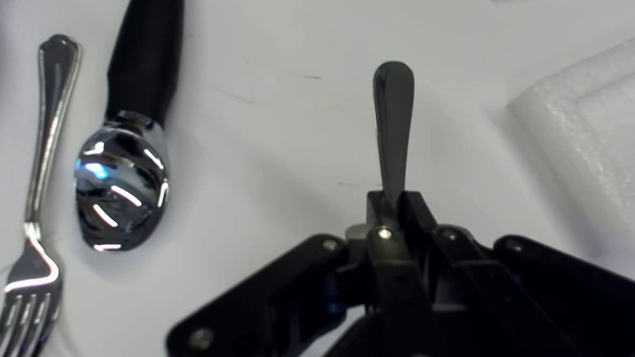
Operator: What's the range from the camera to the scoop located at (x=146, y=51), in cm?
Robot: 21.3 centimeters or so.
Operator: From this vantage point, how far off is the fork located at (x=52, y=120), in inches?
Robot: Around 8.6 inches.
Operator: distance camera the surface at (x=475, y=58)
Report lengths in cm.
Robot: Depth: 27.8 centimeters.
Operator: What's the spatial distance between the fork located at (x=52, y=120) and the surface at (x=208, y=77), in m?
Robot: Around 0.088 meters, point to point.
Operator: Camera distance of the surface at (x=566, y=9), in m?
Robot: The depth is 0.303 meters.
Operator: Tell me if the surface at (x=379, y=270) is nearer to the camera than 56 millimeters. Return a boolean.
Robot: False
